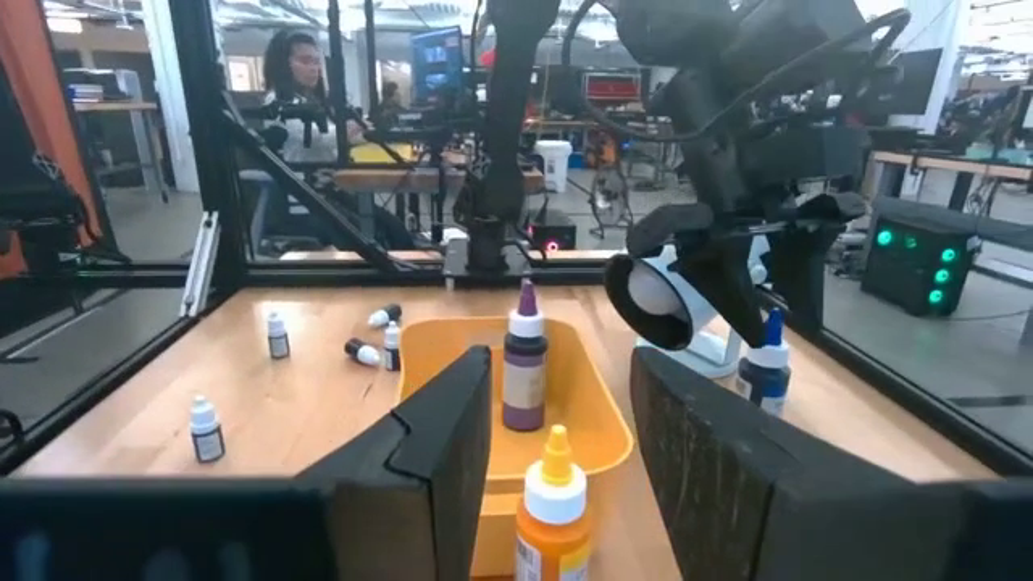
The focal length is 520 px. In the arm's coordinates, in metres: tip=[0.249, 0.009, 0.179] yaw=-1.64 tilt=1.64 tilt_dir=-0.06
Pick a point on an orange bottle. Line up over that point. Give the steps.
Orange bottle: at (554, 525)
Going straight down, the gripper lands: below the picture
Gap right in the picture ≈ 0.007 m
Gap up in the picture ≈ 0.086 m
Picture right, in the arm's axes = (cos(yaw), sin(yaw)) = (cos(-1.64), sin(-1.64)) = (-0.069, -0.998)
Picture up, in the arm's axes = (-sin(yaw), cos(yaw)) = (0.998, -0.069)
Move = gap right × picture right + gap up × picture up = 0.007 × (-0.069, -0.998) + 0.086 × (0.998, -0.069) = (0.085, -0.013) m
Target = tip + move = (0.249, 0.009) + (0.085, -0.013) = (0.334, -0.004) m
Distance to move = √(0.085² + (-0.013)²) = 0.086 m
Lined up already (within 0.02 m)? 0.086 ≥ 0.02, so no
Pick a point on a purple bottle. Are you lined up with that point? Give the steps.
Purple bottle: at (525, 346)
Going straight down, the gripper lands: below the picture
Gap right in the picture ≈ -0.004 m
Gap up in the picture ≈ 0.271 m
Picture right, in the arm's axes = (cos(yaw), sin(yaw)) = (cos(-1.64), sin(-1.64)) = (-0.069, -0.998)
Picture up, in the arm's axes = (-sin(yaw), cos(yaw)) = (0.998, -0.069)
Move = gap right × picture right + gap up × picture up = -0.004 × (-0.069, -0.998) + 0.271 × (0.998, -0.069) = (0.271, -0.015) m
Target = tip + move = (0.249, 0.009) + (0.271, -0.015) = (0.520, -0.006) m
Distance to move = √(0.271² + (-0.015)²) = 0.271 m
Lined up (within 0.02 m)? 0.271 ≥ 0.02, so no
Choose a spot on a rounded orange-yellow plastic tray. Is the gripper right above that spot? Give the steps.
Rounded orange-yellow plastic tray: at (439, 339)
Going straight down, the gripper lands: below the picture
Gap right in the picture ≈ -0.075 m
Gap up in the picture ≈ 0.309 m
Picture right, in the arm's axes = (cos(yaw), sin(yaw)) = (cos(-1.64), sin(-1.64)) = (-0.069, -0.998)
Picture up, in the arm's axes = (-sin(yaw), cos(yaw)) = (0.998, -0.069)
Move = gap right × picture right + gap up × picture up = -0.075 × (-0.069, -0.998) + 0.309 × (0.998, -0.069) = (0.314, 0.054) m
Target = tip + move = (0.249, 0.009) + (0.314, 0.054) = (0.563, 0.063) m
Distance to move = √(0.314² + 0.054²) = 0.319 m
Lined up (within 0.02 m)? 0.319 ≥ 0.02, so no
